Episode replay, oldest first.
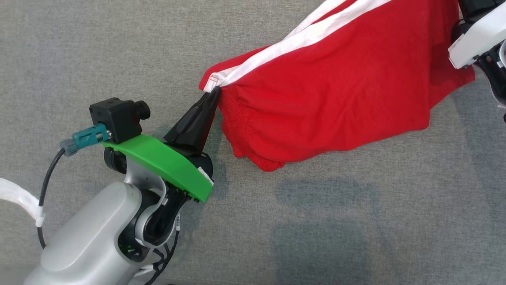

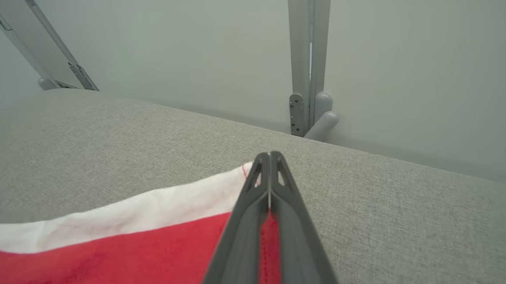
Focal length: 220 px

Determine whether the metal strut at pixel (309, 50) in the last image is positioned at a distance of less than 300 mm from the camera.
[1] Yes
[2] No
[2]
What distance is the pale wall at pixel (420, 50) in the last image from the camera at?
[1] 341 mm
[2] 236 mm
[1]
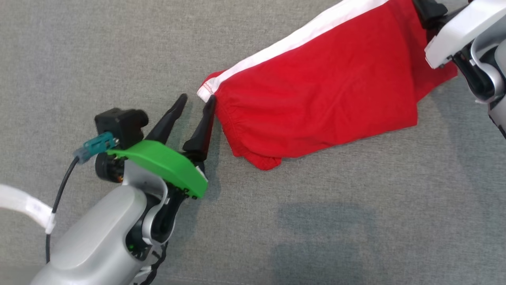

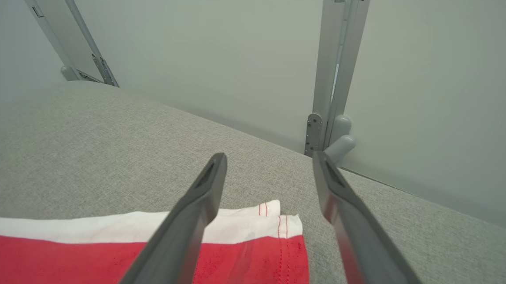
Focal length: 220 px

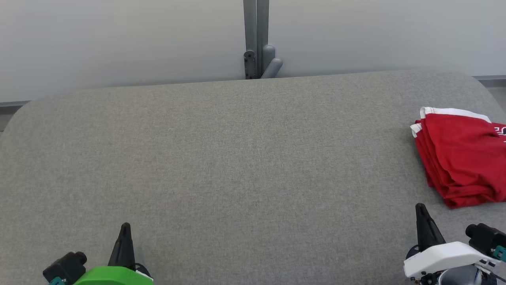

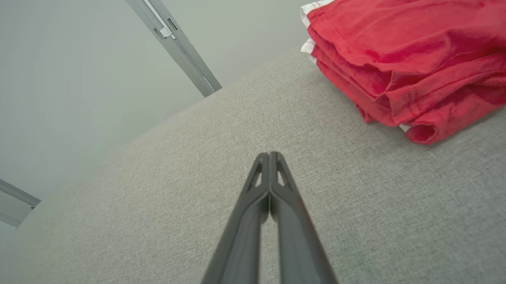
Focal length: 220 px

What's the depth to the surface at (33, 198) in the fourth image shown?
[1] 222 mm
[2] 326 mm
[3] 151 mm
[1]
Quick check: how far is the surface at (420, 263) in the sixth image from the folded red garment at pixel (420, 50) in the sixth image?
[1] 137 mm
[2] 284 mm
[1]
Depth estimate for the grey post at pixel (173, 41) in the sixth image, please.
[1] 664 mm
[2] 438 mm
[1]
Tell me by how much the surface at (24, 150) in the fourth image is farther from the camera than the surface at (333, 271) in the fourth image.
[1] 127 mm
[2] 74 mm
[1]
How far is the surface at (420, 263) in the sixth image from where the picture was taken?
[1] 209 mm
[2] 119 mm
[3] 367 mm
[2]
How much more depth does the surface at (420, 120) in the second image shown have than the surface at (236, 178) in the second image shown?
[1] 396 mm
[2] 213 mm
[2]
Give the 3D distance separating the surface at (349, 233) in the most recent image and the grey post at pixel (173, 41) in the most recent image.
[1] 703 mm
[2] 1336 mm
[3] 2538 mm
[1]
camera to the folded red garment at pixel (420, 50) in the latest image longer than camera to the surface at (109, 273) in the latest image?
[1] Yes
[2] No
[2]
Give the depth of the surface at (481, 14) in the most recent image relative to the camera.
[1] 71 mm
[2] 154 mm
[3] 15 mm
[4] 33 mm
[2]
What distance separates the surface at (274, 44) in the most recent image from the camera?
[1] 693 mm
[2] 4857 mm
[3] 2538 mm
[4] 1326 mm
[1]
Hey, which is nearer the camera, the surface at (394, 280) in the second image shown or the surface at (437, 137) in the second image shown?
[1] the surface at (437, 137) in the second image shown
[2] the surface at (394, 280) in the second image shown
[2]
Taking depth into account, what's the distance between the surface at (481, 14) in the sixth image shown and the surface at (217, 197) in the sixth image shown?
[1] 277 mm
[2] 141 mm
[1]
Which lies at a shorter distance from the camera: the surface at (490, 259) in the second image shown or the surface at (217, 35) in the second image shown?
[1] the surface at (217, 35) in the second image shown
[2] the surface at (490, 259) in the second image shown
[2]
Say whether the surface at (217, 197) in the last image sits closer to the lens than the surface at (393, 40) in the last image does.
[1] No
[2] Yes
[1]
